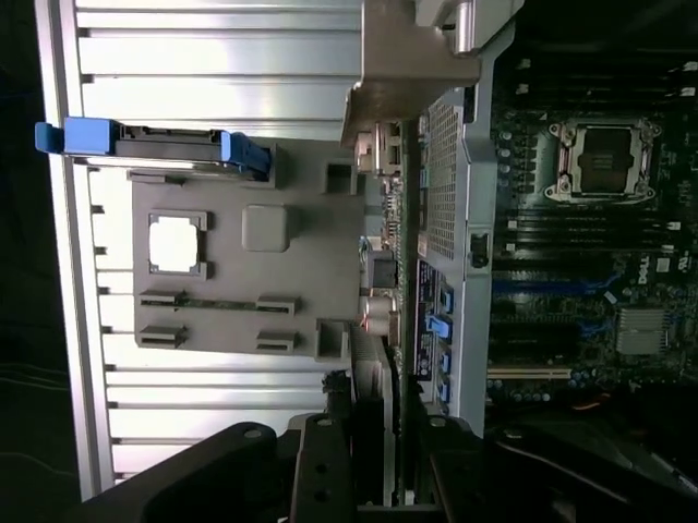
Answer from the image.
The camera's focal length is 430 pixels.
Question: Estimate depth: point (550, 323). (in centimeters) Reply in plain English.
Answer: Point (550, 323) lies at roughly 40.8 centimeters from the camera.

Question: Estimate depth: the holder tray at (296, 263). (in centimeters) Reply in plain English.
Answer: The holder tray at (296, 263) lies at roughly 41.3 centimeters from the camera.

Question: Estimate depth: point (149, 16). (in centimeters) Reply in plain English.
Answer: Point (149, 16) lies at roughly 38.6 centimeters from the camera.

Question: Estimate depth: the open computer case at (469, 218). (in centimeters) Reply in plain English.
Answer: The open computer case at (469, 218) lies at roughly 24.5 centimeters from the camera.

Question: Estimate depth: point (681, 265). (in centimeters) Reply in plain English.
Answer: Point (681, 265) lies at roughly 40.1 centimeters from the camera.

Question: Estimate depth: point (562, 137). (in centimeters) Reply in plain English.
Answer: Point (562, 137) lies at roughly 38.0 centimeters from the camera.

